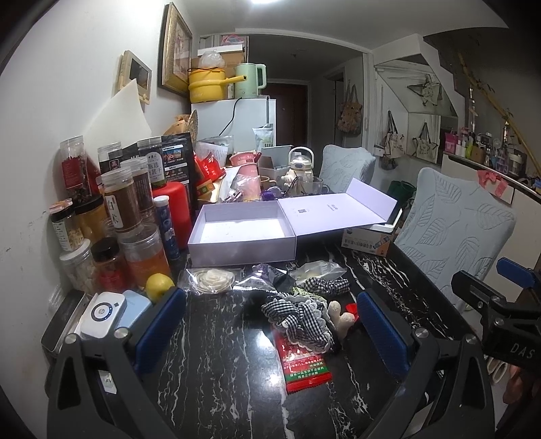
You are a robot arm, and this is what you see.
How far is the point at column 334, row 281 from where the picture was taken? Answer in a sentence. It's 0.345 metres away.
the depth at the point at column 334, row 290? Tell me briefly. Roughly 0.326 metres.
Depth comparison between the point at column 296, row 276 and the point at column 310, row 116: which is farther? Answer in a sentence. That's the point at column 310, row 116.
distance from the point at column 408, row 179 to the point at column 334, row 281? Tell me briefly. Estimated: 2.447 metres.
Estimate, in the real 3D scene, the distance from the point at column 296, row 276 to the point at column 334, row 290. Tell me briefly. Estimated: 0.081 metres.
Tell me how far into the scene the point at column 189, row 282 sits, measured from the camera. Tell me briefly. Roughly 0.353 metres from the viewpoint.
From this vantage point, how far off is the point at column 184, row 273? Answer in a sentence. It's 0.368 metres away.
What depth would a depth sensor at the camera report for the point at column 408, row 179? Tell me briefly. Maybe 2.076 metres.
